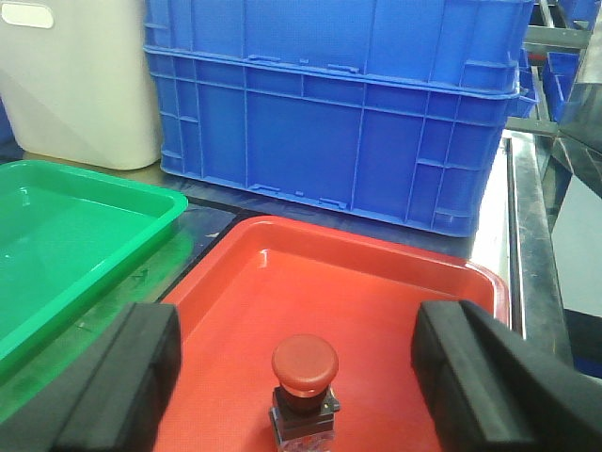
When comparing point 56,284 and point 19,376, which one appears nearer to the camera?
point 19,376

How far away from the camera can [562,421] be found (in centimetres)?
6.8

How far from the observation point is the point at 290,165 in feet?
1.844

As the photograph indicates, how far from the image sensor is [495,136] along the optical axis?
0.465m

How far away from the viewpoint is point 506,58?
431 mm

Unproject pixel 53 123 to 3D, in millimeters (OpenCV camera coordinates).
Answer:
(-326, -117, 625)

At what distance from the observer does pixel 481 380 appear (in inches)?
3.32

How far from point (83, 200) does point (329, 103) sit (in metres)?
0.318

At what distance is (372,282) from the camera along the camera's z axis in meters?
0.449

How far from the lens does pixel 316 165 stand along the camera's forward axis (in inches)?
21.59

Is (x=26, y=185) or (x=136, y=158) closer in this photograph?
(x=26, y=185)

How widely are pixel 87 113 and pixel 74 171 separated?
0.083m

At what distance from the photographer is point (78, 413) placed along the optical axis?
7.3 cm

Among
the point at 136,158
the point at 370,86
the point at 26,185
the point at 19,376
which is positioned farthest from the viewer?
the point at 136,158

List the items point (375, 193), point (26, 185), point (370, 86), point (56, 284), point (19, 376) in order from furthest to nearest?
point (26, 185), point (375, 193), point (370, 86), point (56, 284), point (19, 376)

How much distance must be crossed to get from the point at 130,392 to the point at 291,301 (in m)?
0.346

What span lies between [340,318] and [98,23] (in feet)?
1.388

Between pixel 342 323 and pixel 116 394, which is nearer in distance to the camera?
pixel 116 394

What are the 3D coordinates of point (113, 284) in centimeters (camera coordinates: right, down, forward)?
(-16.9, 6.7, 42.9)

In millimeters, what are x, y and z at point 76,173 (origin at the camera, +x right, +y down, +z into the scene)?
(-266, -46, 563)

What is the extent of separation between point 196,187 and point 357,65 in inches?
10.41

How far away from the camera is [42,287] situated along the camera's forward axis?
0.428 metres

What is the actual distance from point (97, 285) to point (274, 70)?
28.1 centimetres
